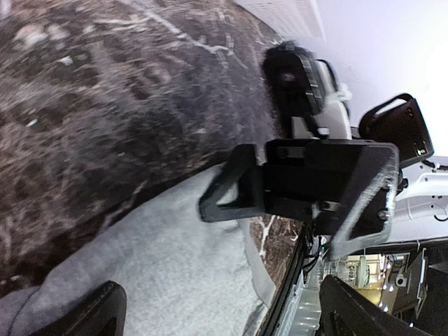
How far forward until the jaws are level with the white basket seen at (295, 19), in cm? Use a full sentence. Counting only the direction the gripper points, the white basket seen at (295, 19) is ahead of the jaw tips by 32.9 centimetres.
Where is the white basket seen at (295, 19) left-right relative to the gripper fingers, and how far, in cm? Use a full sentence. Seen from the wrist camera, the white basket seen at (295, 19) is offset from the fingertips by 11.9 centimetres right.
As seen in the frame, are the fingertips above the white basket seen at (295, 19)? No.
